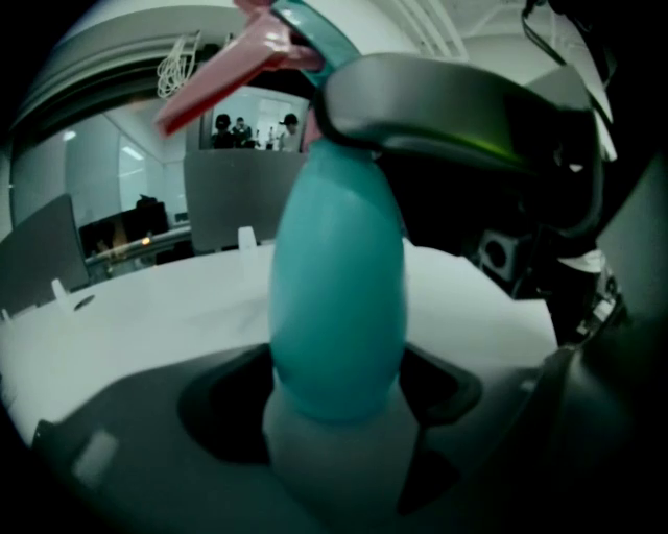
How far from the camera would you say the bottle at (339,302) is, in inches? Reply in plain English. 2.0 inches or so.
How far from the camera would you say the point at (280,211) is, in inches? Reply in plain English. 15.6 inches or so.
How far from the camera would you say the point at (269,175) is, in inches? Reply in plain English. 13.6 inches or so.
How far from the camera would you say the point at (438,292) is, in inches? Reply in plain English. 8.4 inches or so.
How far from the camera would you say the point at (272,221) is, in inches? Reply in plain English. 15.6 inches or so.
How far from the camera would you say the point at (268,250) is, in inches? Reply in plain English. 14.6 inches or so.
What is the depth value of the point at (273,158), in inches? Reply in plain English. Estimated at 13.1 inches.
